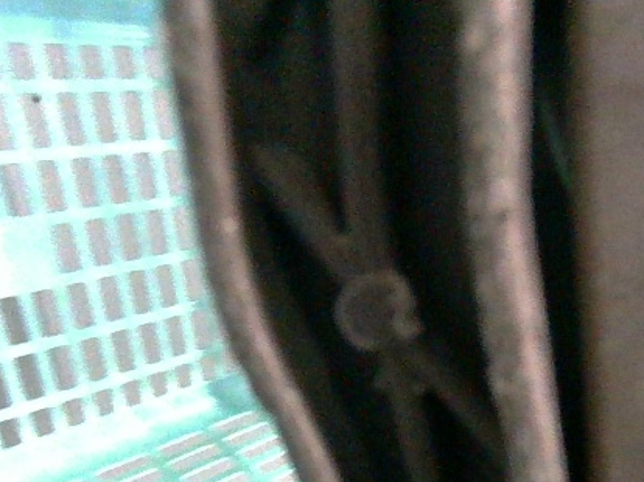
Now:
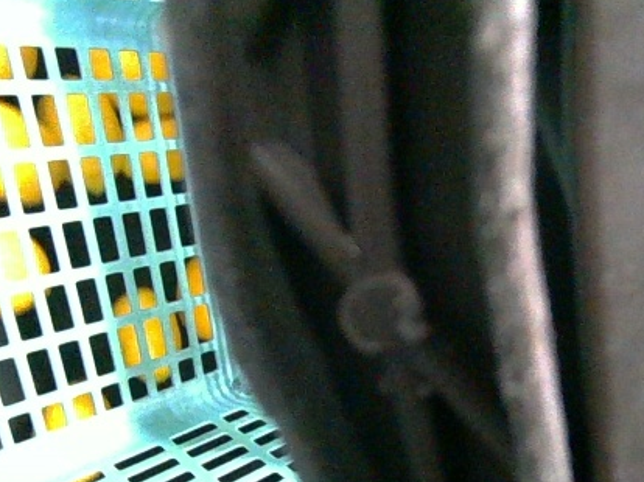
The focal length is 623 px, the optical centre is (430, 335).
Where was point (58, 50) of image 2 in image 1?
out of view
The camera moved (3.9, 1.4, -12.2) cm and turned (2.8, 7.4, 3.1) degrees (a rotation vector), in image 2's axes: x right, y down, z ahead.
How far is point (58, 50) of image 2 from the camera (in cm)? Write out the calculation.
Same point in image 1: out of view, so can't triangulate
Estimated depth: about 25.5 cm
